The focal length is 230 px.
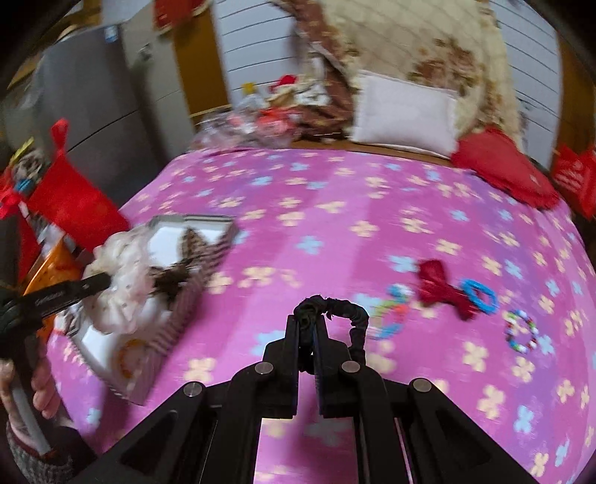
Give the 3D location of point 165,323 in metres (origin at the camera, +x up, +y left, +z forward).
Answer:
(-0.073, 0.166, 0.241)

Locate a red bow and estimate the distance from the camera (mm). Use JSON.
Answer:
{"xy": [443, 286], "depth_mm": 252}

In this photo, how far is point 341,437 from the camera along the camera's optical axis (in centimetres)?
17.3

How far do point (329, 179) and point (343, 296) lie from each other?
1.041 ft

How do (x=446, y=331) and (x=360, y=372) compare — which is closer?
(x=360, y=372)

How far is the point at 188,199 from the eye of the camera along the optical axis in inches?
20.75

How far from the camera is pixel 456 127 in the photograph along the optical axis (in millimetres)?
643

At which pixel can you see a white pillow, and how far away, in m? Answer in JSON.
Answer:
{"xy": [405, 115], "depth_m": 0.652}

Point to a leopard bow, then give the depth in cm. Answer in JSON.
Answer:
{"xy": [178, 271], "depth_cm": 32.2}

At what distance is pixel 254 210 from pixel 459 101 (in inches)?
37.97

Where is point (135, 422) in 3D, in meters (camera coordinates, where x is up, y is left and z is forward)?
(-0.202, 0.209, 0.180)

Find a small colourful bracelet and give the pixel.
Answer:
(391,317)

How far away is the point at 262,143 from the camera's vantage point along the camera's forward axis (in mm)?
776

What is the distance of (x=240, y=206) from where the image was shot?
0.464 metres

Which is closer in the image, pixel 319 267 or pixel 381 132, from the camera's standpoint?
pixel 319 267

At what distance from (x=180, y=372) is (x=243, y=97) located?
4.192ft

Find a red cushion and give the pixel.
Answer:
(502, 164)

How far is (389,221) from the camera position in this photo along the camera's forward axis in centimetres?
37.7

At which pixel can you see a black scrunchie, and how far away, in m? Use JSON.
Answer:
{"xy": [335, 309], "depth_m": 0.138}

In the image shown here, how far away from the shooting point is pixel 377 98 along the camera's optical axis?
693mm

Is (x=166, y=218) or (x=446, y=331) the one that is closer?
(x=446, y=331)

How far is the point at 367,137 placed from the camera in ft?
2.397

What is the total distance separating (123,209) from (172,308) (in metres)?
0.561
